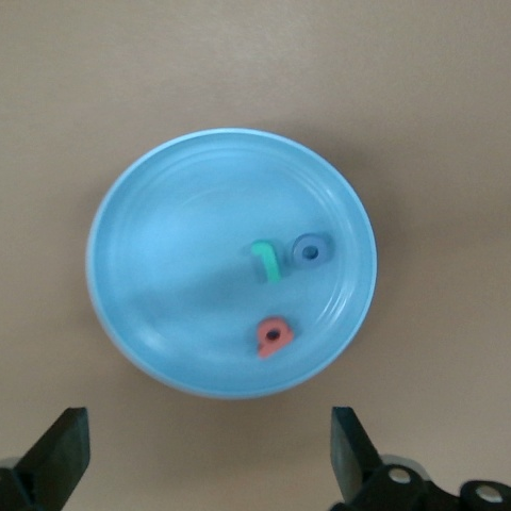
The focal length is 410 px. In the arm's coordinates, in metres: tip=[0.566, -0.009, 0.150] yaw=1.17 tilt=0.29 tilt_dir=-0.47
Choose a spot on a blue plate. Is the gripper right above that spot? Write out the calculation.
Blue plate: pixel (183, 290)
Where the gripper would land: (226, 270)
Offset right in the image ≈ -0.032 m
Offset up in the image ≈ -0.015 m
Image right, in the arm's axes = (cos(yaw), sin(yaw)) = (cos(1.17), sin(1.17)) = (0.390, 0.921)
Image up, in the arm's axes = (-sin(yaw), cos(yaw)) = (-0.921, 0.390)
Move = offset right × image right + offset up × image up = -0.032 × (0.390, 0.921) + (-0.015) × (-0.921, 0.390) = (0.001, -0.035) m
Target = tip + move = (0.566, -0.009) + (0.001, -0.035) = (0.567, -0.044) m
Distance to move = √(0.001² + (-0.035)²) = 0.035 m
Lined up (within 0.02 m)? 0.035 ≥ 0.02, so no
